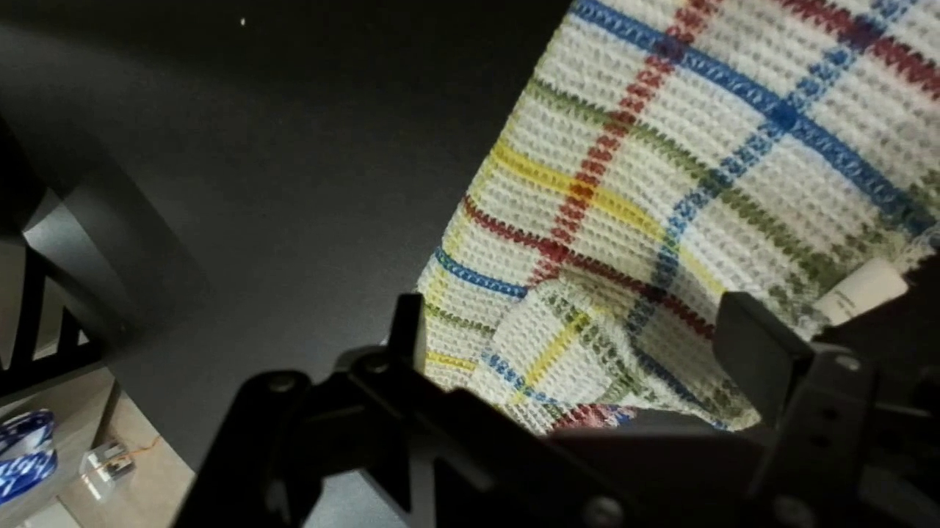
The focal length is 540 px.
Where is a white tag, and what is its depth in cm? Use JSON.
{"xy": [863, 292], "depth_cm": 15.6}
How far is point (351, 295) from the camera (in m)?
0.325
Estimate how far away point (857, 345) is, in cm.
19.0
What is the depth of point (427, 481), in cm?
9.9
